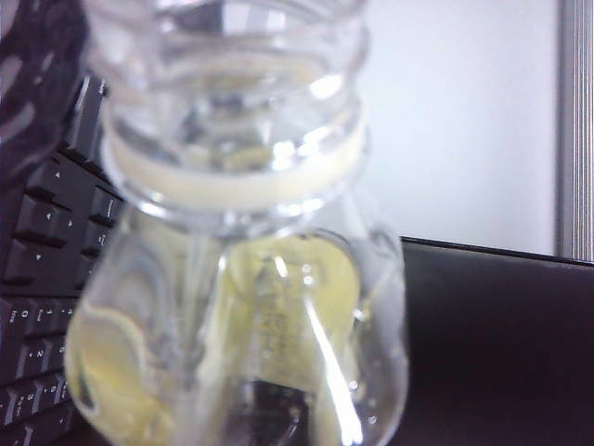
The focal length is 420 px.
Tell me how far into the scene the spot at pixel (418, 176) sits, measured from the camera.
From the lens, the spot at pixel (418, 176) is about 345 mm away.
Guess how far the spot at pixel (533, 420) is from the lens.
The scene depth at the spot at pixel (533, 420) is 196 mm.
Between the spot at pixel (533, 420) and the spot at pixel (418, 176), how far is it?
A string stretched from the spot at pixel (418, 176) to the spot at pixel (533, 420) would measure 197 mm.
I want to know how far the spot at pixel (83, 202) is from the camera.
The depth of the spot at pixel (83, 202) is 224 mm.
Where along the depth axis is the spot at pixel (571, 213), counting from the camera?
The spot at pixel (571, 213) is at a depth of 339 mm.
